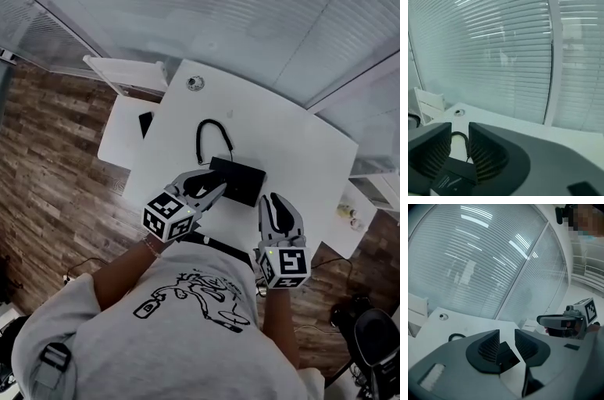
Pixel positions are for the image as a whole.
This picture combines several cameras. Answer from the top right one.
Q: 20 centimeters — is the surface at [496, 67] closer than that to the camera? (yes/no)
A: No.
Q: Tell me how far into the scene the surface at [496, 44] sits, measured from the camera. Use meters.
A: 0.443 meters.
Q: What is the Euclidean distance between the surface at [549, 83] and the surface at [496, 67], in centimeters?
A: 24.4 centimeters.
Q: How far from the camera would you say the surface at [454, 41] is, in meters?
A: 0.489 meters.
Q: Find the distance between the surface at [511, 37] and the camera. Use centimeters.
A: 41.0 centimeters.
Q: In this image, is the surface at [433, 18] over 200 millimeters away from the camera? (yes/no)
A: Yes.
